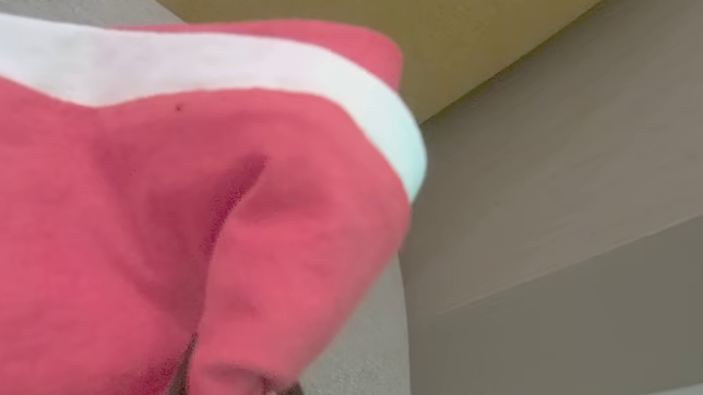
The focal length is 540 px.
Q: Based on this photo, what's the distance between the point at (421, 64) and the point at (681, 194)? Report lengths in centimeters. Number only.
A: 19.4
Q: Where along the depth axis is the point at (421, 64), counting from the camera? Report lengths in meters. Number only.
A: 0.453
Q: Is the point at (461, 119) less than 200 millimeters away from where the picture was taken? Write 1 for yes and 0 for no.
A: 0
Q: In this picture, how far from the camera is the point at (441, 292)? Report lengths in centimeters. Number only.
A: 42.8
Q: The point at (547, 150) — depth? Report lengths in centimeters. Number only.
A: 43.4
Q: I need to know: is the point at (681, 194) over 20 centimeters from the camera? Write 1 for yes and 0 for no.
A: 1
